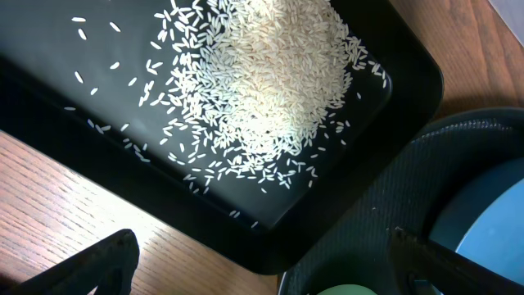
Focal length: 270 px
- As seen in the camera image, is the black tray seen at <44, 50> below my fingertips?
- No
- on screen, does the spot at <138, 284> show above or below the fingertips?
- Below
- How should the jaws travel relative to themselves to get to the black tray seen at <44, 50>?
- Left by 13 cm, up by 6 cm, forward by 10 cm
